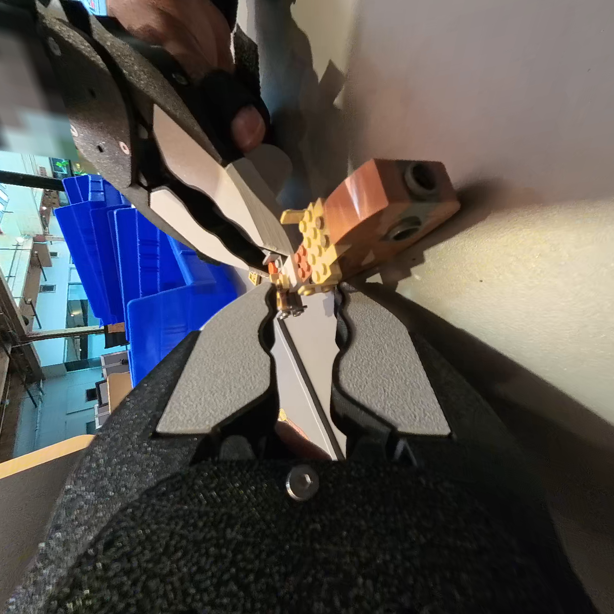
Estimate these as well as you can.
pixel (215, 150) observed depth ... 116 millimetres
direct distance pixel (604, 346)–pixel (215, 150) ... 155 millimetres
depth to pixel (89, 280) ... 539 millimetres
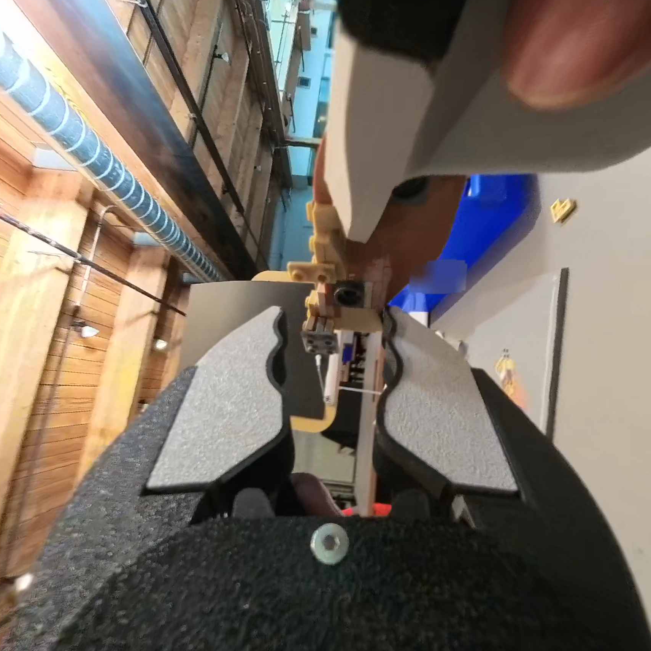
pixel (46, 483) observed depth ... 2828 millimetres
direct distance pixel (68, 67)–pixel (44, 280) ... 1394 millimetres
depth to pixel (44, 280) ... 2294 millimetres
